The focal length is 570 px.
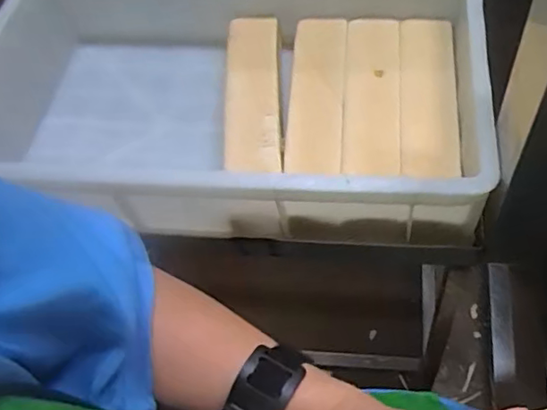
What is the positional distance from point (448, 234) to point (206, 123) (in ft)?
1.334

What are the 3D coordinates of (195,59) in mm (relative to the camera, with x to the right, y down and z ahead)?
(-117, -224, 886)

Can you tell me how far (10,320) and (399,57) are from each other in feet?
2.174

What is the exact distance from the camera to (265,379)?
354 millimetres

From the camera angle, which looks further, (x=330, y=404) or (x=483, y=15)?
(x=483, y=15)

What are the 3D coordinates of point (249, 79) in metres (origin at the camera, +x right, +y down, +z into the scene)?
(-0.032, -0.183, 0.837)

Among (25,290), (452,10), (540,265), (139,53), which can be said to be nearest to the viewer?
(25,290)

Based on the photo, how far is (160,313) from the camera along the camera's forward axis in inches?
15.88

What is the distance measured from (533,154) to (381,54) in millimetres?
378

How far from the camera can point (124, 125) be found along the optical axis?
0.876 meters

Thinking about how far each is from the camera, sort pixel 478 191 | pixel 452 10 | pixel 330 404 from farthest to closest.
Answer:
pixel 452 10 → pixel 478 191 → pixel 330 404

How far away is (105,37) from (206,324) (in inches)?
28.08

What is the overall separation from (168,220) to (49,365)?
1.262ft

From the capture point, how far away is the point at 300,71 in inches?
31.68

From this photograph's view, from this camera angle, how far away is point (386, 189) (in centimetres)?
58.4

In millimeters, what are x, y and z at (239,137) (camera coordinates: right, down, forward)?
(-44, -92, 774)

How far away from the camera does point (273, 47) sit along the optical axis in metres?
0.849

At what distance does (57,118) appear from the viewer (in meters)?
0.880

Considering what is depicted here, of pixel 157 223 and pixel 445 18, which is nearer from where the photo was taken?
pixel 157 223

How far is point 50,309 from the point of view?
0.297m

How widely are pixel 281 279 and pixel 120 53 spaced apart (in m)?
0.637

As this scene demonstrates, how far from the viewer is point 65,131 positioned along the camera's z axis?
2.865 ft

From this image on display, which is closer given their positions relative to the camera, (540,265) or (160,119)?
(540,265)
